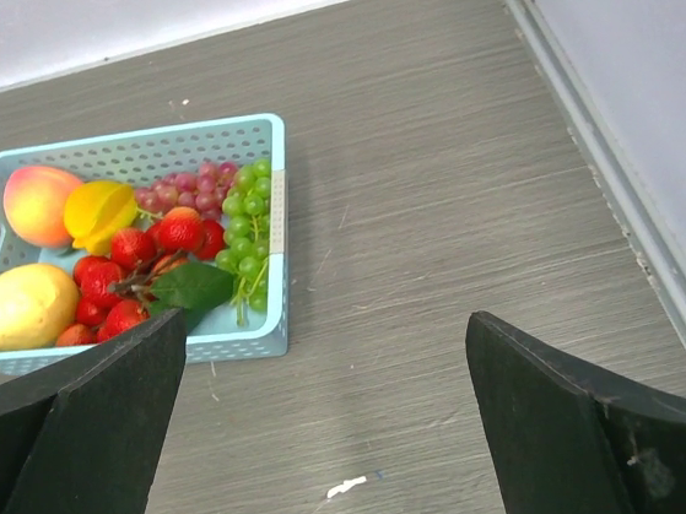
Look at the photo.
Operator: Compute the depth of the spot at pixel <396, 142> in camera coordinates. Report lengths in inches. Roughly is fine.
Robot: 20 inches
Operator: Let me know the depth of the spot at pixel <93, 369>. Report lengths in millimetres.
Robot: 94 millimetres
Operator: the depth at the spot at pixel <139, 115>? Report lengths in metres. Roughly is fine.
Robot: 0.57 metres
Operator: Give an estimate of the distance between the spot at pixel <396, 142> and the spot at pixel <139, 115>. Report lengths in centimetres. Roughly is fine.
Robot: 31 centimetres
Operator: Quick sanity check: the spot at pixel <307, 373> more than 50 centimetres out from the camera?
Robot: No
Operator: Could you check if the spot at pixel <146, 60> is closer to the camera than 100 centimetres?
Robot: Yes
